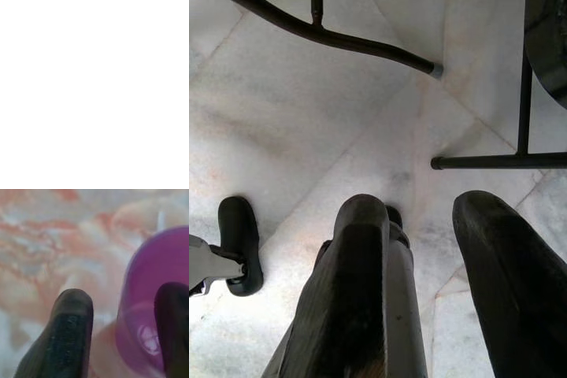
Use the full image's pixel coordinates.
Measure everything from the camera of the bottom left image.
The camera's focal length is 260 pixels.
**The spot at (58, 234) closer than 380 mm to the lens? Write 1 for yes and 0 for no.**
1

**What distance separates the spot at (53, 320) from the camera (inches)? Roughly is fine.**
approximately 3 in

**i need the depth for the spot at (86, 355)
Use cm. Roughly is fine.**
approximately 7 cm

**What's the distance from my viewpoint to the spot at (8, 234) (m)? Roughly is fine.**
approximately 0.21 m

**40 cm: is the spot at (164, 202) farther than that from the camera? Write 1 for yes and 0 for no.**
0

